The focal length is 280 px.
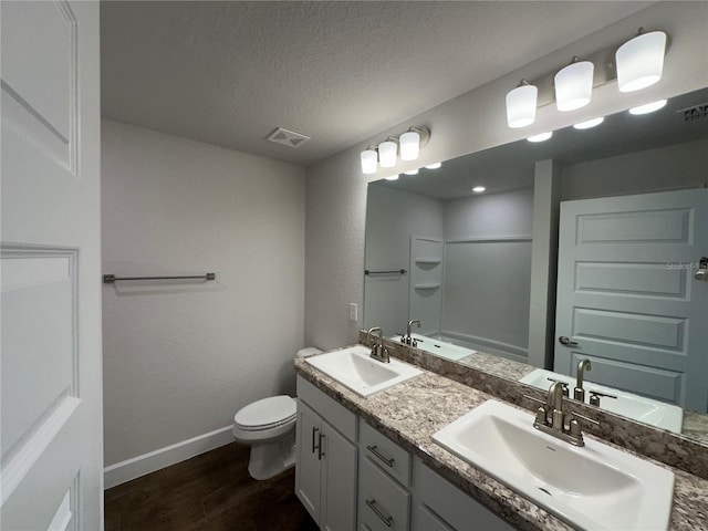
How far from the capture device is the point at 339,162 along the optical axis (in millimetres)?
2236

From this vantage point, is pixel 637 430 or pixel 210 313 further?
pixel 210 313

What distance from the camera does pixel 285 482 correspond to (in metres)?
1.88

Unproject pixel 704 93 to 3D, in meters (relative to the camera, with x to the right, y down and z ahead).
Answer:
(1.09, -0.54, 0.88)

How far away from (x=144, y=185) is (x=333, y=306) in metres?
1.57

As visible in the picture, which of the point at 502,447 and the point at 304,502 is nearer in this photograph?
the point at 502,447

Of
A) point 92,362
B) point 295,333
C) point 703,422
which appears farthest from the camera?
point 295,333

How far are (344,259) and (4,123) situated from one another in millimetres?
1910

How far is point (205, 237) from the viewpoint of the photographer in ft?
6.93

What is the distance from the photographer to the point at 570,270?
1164 mm

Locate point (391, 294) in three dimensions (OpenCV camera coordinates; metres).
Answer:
(0.25, 0.20, 1.93)

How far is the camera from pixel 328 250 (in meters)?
2.36

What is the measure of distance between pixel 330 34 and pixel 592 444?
177 cm

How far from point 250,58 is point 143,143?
1131mm

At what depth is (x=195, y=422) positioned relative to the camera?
2.12m

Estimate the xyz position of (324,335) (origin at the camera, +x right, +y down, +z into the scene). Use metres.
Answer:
(-0.25, 0.60, 2.40)

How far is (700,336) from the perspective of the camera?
903 mm

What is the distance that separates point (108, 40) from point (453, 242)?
5.82 feet

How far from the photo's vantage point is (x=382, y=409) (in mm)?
1142

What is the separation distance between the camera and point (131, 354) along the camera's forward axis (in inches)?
73.4

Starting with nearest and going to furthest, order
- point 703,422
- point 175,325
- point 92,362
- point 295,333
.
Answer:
point 92,362, point 703,422, point 175,325, point 295,333

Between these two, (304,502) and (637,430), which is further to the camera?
(304,502)

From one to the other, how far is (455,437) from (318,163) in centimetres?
221
